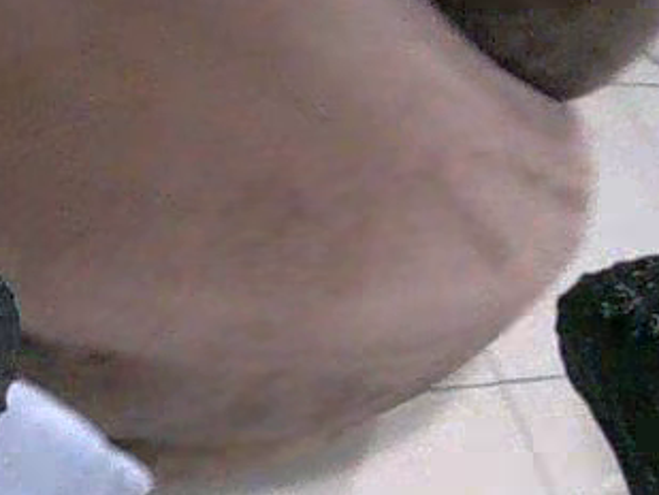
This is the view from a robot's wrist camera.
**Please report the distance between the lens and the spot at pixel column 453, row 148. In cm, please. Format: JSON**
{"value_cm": 68.1}

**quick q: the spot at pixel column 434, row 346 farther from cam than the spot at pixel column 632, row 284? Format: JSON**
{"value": true}

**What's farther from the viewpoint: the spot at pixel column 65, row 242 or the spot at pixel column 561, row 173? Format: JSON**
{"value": "spot at pixel column 561, row 173"}

